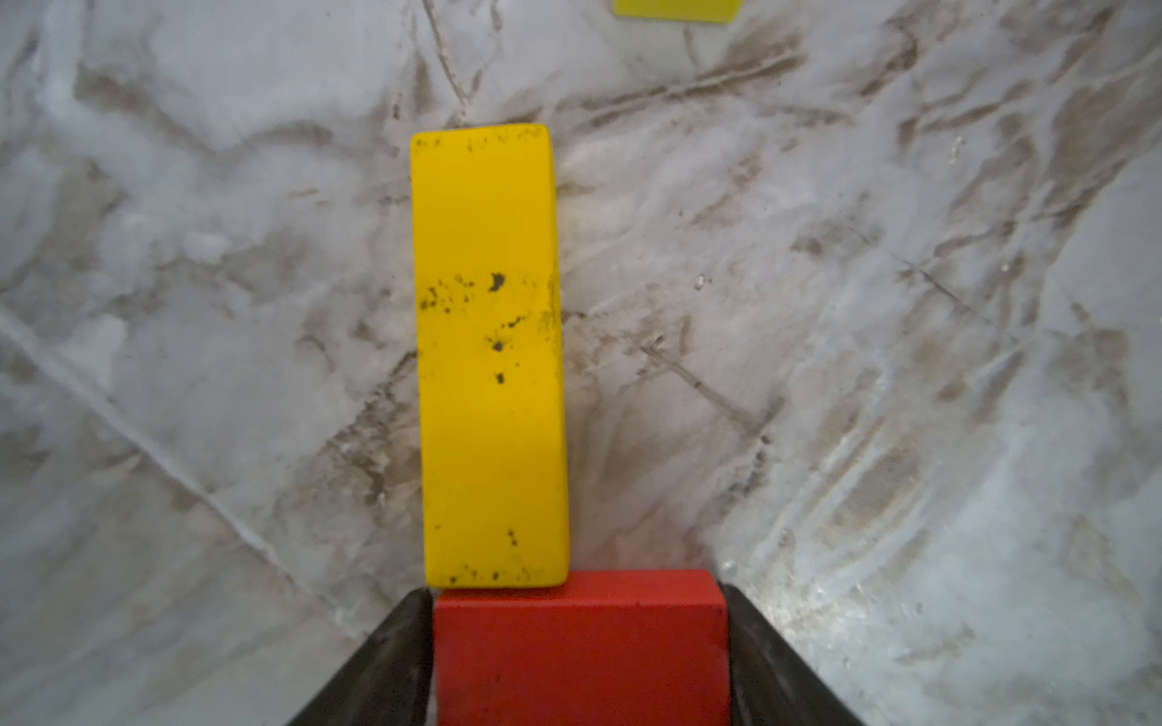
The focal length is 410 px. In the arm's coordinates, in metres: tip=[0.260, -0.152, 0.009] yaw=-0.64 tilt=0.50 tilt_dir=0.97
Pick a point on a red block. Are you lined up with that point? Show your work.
Red block: pixel (581, 648)
Going straight down, the gripper lands at: (573, 608)
Gap right in the picture: about 0.002 m
Gap up in the picture: about 0.000 m
Picture right, in the arm's axes = (cos(yaw), sin(yaw)) = (cos(-0.64), sin(-0.64)) = (0.802, -0.597)
Picture up, in the arm's axes = (-sin(yaw), cos(yaw)) = (0.597, 0.802)
Move = gap right * picture right + gap up * picture up = 0.002 * (0.802, -0.597) + 0.000 * (0.597, 0.802) = (0.002, -0.001) m
New position = tip + move = (0.260, -0.152) + (0.002, -0.001) = (0.262, -0.153) m
Distance to move = sqrt(0.002^2 + (-0.001)^2) = 0.002 m
Lined up (within 0.02 m)? 0.002 < 0.02, so yes
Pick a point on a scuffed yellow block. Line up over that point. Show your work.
Scuffed yellow block: pixel (491, 351)
Going straight down, the gripper lands at: (573, 608)
Gap right in the picture: about -0.016 m
Gap up in the picture: about 0.055 m
Picture right, in the arm's axes = (cos(yaw), sin(yaw)) = (cos(-0.64), sin(-0.64)) = (0.802, -0.597)
Picture up, in the arm's axes = (-sin(yaw), cos(yaw)) = (0.597, 0.802)
Move = gap right * picture right + gap up * picture up = -0.016 * (0.802, -0.597) + 0.055 * (0.597, 0.802) = (0.020, 0.054) m
New position = tip + move = (0.260, -0.152) + (0.020, 0.054) = (0.280, -0.098) m
Distance to move = sqrt(0.020^2 + 0.054^2) = 0.058 m
Lined up to begin with (within 0.02 m)? 0.058 >= 0.02, so no
